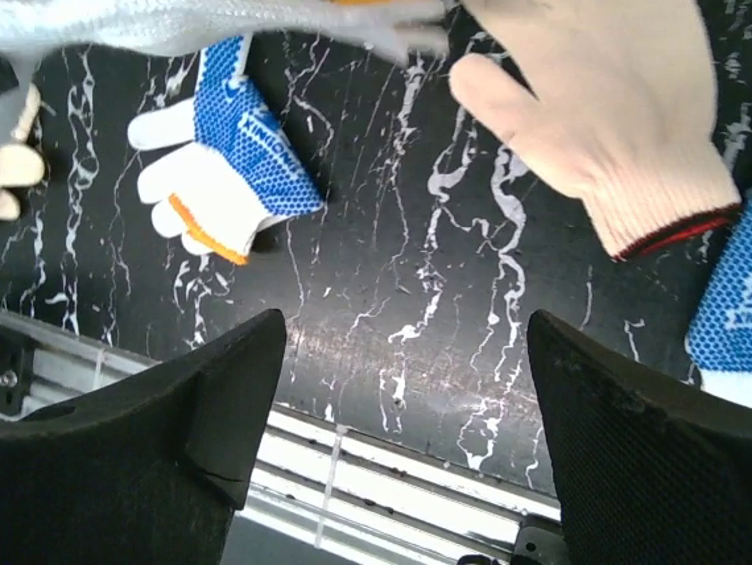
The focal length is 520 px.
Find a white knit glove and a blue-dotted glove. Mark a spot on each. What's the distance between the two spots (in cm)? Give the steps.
White knit glove: pixel (606, 40), depth: about 29.2 cm
Blue-dotted glove: pixel (236, 181), depth: about 33.9 cm
Gap across the image: about 23.7 cm
Depth gap = 33.9 - 29.2 = 4.7 cm
Distance = sqrt(gap across the image^2 + depth gap^2) = sqrt(23.7^2 + 4.7^2) = 24.2 cm
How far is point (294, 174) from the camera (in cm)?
33.2
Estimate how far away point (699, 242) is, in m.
0.294
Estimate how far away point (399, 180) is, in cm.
33.6
